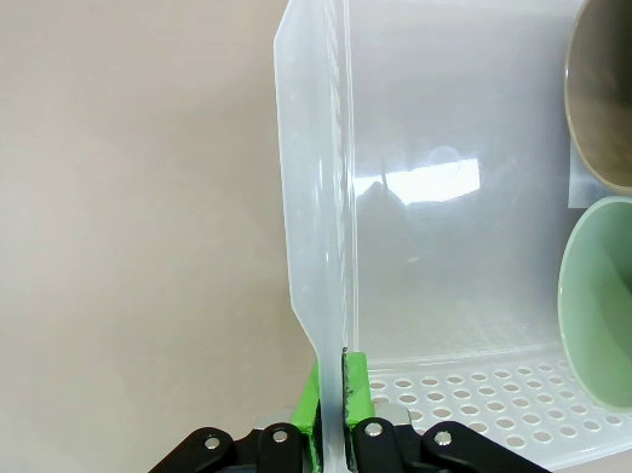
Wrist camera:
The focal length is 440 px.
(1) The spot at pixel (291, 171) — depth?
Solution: Depth: 10.6 centimeters.
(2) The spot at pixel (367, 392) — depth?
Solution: Depth: 11.5 centimeters.
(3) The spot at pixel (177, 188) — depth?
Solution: Depth: 21.6 centimeters.
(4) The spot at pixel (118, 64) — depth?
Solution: Depth: 20.4 centimeters.
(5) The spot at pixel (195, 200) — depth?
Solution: Depth: 21.8 centimeters.
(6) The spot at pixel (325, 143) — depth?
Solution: Depth: 10.5 centimeters.
